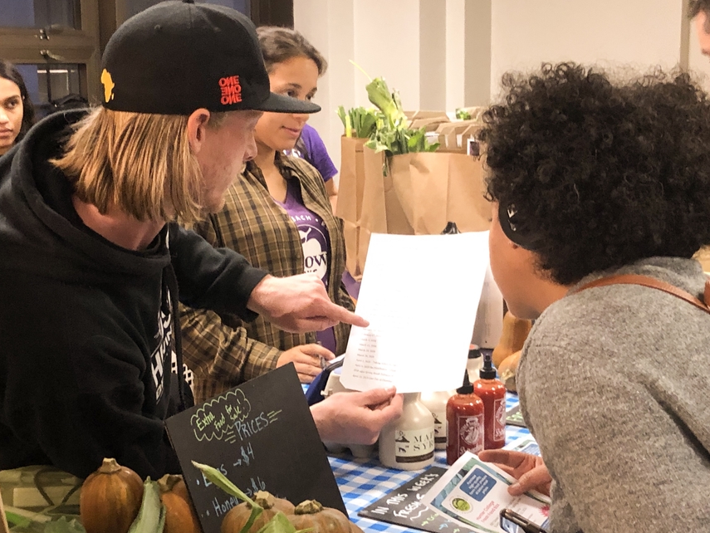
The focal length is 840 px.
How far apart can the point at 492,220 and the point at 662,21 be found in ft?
9.49

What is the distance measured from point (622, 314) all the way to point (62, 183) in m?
0.80

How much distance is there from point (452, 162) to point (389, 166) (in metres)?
0.21

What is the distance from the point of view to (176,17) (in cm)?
122

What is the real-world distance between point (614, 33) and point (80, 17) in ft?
8.09

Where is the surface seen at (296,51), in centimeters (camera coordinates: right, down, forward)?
(-16, -58, 228)

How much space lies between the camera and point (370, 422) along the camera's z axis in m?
1.43

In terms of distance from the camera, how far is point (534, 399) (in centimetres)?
89

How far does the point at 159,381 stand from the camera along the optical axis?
1.31 metres

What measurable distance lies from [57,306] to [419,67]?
10.7 ft

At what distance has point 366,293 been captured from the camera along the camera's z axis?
5.30 feet

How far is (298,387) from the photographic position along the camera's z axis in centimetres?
116

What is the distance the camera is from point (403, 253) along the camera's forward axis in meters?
1.66

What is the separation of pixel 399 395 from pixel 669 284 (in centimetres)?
65

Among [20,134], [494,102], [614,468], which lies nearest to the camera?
[614,468]

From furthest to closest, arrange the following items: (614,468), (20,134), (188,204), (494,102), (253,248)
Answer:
(20,134) > (253,248) > (188,204) > (494,102) > (614,468)

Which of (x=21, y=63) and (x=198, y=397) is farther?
(x=21, y=63)

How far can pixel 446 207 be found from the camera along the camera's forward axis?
92.6 inches

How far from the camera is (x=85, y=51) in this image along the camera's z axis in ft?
13.0

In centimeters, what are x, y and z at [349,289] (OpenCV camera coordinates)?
(-2, 8, 286)

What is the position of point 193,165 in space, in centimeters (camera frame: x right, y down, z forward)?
(-24, -15, 126)

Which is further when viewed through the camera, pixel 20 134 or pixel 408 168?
pixel 20 134

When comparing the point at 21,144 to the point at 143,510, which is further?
the point at 21,144
